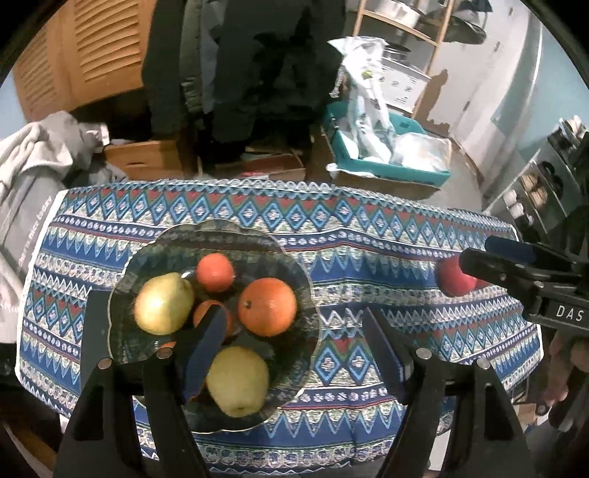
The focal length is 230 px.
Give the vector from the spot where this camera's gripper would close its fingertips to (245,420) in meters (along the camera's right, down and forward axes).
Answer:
(-0.044, 0.128, 0.033)

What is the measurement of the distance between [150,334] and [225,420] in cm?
14.3

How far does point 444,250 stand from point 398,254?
0.123 metres

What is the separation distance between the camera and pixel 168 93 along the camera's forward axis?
0.377m

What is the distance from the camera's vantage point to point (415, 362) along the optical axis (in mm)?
66

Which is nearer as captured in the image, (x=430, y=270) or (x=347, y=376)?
(x=347, y=376)

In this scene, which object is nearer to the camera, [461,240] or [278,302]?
[278,302]

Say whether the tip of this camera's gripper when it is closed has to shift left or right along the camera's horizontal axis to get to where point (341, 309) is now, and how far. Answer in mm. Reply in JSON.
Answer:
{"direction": "right", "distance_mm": 58}

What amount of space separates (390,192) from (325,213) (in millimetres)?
324

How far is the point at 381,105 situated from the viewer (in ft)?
1.383

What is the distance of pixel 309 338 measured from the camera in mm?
221

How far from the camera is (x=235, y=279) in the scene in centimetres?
28.2

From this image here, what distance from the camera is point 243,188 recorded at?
335 mm

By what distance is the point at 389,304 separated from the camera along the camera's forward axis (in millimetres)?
279

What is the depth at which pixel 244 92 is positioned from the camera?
38.0 cm

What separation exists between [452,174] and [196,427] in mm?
1696

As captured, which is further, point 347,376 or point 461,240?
point 461,240

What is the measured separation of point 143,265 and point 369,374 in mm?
302

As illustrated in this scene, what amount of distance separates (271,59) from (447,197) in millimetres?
1162

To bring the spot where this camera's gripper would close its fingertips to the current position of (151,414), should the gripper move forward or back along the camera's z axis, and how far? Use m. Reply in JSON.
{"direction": "back", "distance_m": 0.088}

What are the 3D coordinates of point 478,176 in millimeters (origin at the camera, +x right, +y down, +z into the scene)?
(1446, -556, 1250)

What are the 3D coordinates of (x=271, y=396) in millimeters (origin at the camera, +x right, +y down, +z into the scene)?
(-24, 168, 215)

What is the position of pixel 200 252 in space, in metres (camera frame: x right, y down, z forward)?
(-0.128, 0.006, 0.297)

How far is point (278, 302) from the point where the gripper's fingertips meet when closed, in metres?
0.098

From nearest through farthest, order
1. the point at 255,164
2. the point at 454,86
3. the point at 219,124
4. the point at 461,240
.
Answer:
1. the point at 461,240
2. the point at 219,124
3. the point at 255,164
4. the point at 454,86

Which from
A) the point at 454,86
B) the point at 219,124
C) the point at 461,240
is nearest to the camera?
the point at 461,240

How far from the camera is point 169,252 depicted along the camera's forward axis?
285 millimetres
